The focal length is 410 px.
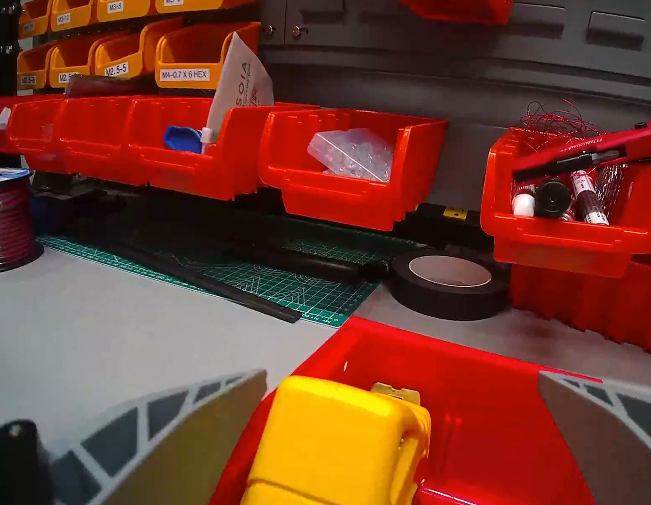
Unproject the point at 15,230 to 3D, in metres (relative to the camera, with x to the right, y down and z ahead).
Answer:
(-0.306, -0.023, 0.399)

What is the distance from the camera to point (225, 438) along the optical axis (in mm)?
95

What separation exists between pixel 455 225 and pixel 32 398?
1.475 feet

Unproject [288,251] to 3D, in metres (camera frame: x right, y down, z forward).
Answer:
(-0.039, -0.001, 0.421)

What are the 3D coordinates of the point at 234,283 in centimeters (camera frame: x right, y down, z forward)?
(-8.4, 2.8, 38.6)

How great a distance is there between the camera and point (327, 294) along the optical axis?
1.214ft

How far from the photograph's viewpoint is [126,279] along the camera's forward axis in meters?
0.387

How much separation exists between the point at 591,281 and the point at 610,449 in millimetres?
276

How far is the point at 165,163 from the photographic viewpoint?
1.086ft

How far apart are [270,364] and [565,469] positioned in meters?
0.188

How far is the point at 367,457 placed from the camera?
8.7cm

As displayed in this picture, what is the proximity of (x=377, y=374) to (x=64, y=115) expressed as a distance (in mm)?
384

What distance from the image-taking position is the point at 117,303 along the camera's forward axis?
34.3cm

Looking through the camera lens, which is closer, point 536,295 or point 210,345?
point 210,345

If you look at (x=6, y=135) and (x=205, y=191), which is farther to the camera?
(x=6, y=135)

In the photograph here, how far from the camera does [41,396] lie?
0.231 meters

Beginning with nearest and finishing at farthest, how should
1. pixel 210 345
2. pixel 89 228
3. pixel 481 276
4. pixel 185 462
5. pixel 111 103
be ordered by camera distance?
pixel 185 462 < pixel 210 345 < pixel 481 276 < pixel 111 103 < pixel 89 228

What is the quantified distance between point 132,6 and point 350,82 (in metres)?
0.253

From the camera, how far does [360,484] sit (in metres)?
0.086

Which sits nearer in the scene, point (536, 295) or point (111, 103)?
point (536, 295)

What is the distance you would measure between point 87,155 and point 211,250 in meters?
0.151

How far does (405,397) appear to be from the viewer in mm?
161

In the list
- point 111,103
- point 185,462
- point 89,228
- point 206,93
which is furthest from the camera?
point 89,228
